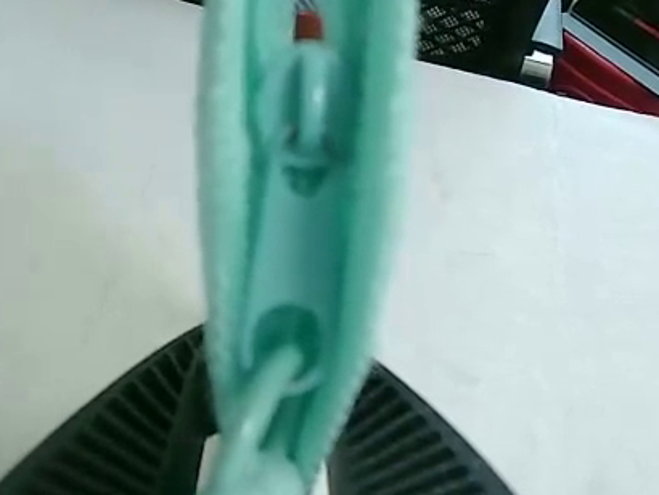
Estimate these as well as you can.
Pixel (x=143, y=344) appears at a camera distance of 278 millimeters.
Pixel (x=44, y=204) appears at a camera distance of 319 millimeters.
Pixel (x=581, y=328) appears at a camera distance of 330 millimeters.
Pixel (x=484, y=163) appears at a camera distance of 402 millimeters.
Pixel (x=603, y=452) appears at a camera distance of 287 millimeters.
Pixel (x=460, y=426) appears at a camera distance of 282 millimeters.
